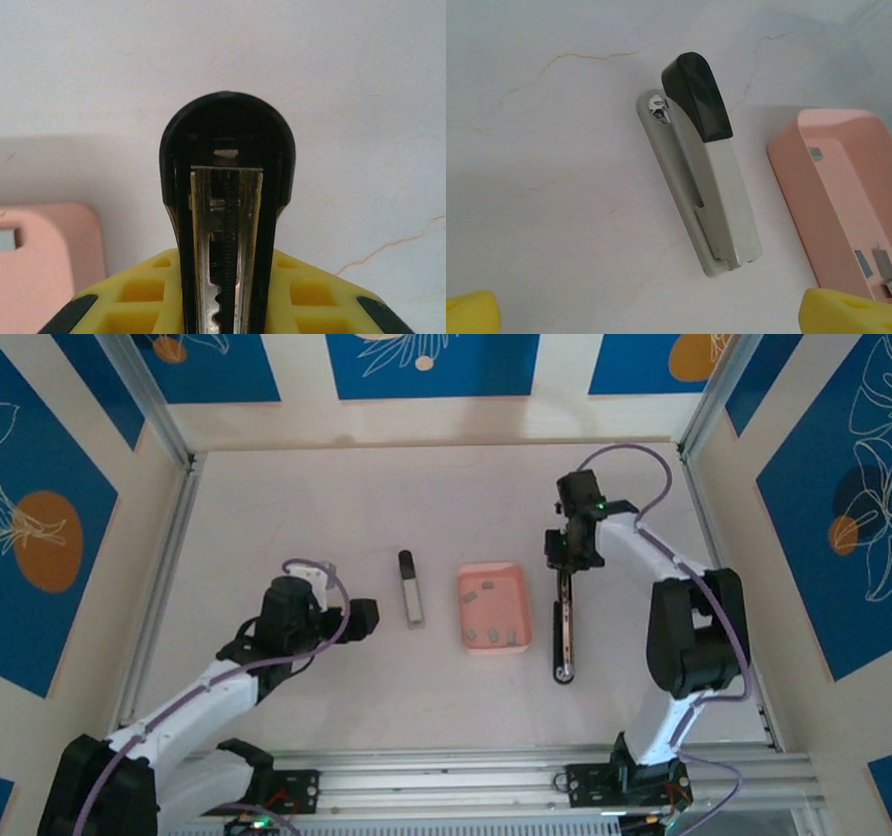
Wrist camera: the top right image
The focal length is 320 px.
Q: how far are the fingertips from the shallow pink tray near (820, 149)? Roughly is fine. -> 30cm.
